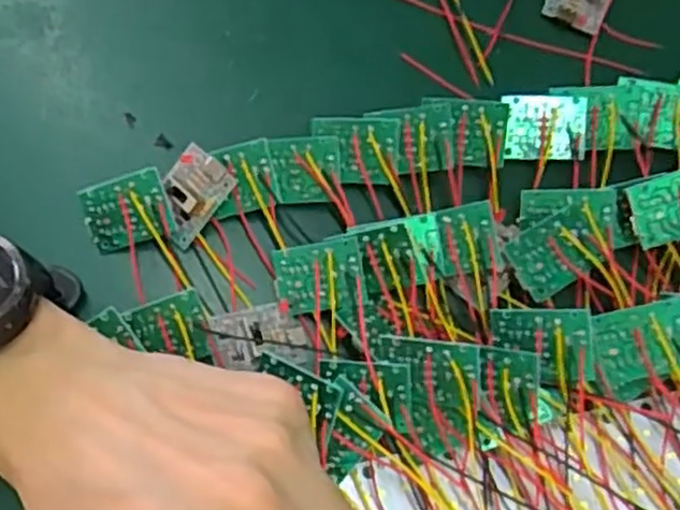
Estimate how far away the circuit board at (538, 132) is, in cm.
31.7
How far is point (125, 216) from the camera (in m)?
0.300
